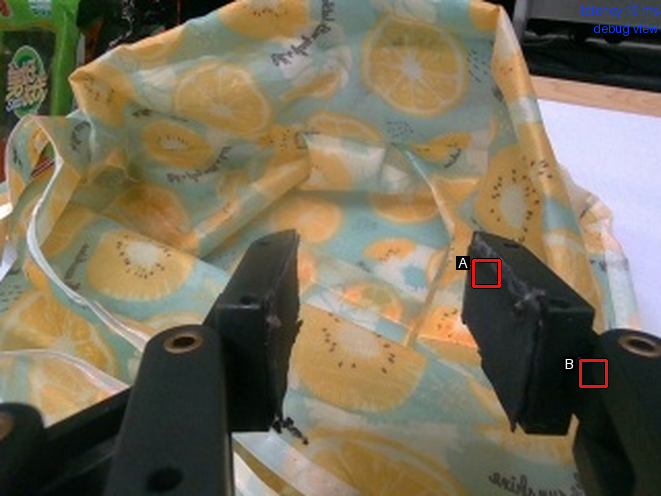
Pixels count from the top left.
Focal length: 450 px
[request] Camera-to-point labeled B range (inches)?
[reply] 2.7 inches
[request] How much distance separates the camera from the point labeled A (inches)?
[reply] 3.6 inches
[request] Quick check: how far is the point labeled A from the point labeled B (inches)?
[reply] 1.1 inches
